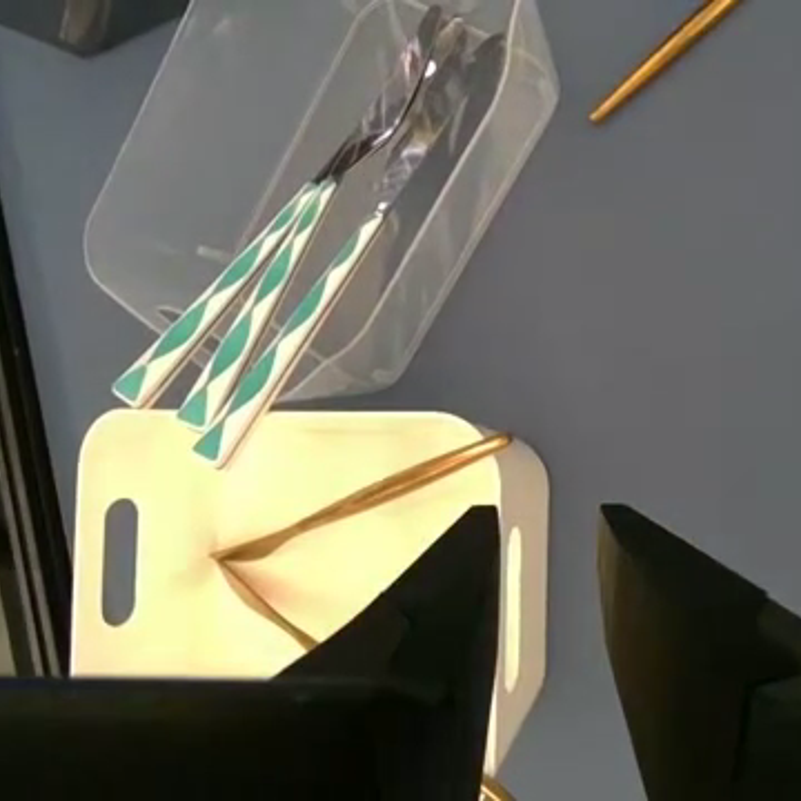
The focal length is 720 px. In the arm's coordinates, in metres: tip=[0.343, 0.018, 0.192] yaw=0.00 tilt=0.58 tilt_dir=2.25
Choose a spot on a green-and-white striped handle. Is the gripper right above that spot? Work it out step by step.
Green-and-white striped handle: pixel (143, 381)
Where the gripper would land: (692, 498)
Gap right in the image ≈ -0.190 m
Gap up in the image ≈ 0.046 m
Image right, in the arm's axes = (cos(yaw), sin(yaw)) = (cos(0.00), sin(0.00)) = (1.000, 0.000)
Image up, in the arm's axes = (-sin(yaw), cos(yaw)) = (0.000, 1.000)
Move = gap right × image right + gap up × image up = -0.190 × (1.000, 0.000) + 0.046 × (0.000, 1.000) = (-0.190, 0.046) m
Goal = tip + move = (0.343, 0.018) + (-0.190, 0.046) = (0.153, 0.064) m
Length of the move = √((-0.190)² + 0.046²) = 0.195 m
Lined up (within 0.02 m)? 0.195 ≥ 0.02, so no
